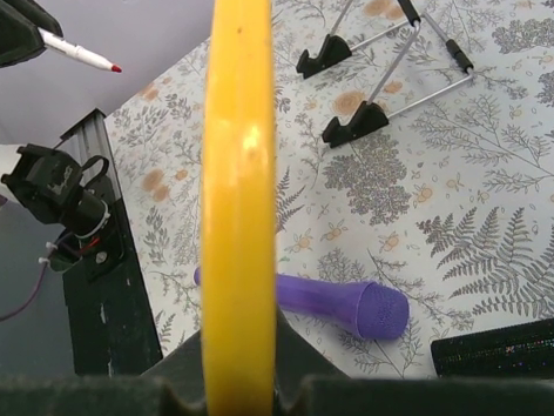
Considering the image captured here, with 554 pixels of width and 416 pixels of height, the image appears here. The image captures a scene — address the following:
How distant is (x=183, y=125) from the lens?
72.7 centimetres

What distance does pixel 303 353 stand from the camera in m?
0.09

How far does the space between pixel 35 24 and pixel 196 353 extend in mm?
310

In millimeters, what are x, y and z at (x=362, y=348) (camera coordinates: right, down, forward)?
(74, 123, 399)

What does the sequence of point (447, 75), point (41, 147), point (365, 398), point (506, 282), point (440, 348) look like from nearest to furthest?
point (365, 398) < point (440, 348) < point (506, 282) < point (447, 75) < point (41, 147)

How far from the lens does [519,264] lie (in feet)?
1.25

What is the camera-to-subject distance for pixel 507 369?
1.034 feet

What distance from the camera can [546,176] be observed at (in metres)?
0.42

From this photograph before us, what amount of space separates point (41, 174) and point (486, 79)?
0.53 meters

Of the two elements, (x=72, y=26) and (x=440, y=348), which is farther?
(x=72, y=26)

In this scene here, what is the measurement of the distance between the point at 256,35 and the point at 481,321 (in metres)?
0.36

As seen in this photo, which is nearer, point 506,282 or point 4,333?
point 506,282

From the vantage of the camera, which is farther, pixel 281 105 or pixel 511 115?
pixel 281 105

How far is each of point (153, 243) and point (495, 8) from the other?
1.652ft

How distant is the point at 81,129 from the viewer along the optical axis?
882 millimetres

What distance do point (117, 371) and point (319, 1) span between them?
0.61 m

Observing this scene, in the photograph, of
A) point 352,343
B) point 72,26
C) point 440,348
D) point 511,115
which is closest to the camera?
point 440,348

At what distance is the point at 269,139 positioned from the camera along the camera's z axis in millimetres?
62

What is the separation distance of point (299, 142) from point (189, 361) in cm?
51.1

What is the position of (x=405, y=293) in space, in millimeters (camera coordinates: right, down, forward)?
(114, 76, 411)

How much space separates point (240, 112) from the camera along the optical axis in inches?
2.41

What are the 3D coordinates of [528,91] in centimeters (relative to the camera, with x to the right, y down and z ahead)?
(24.9, -11.5, 47.6)

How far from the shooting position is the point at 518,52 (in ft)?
1.67
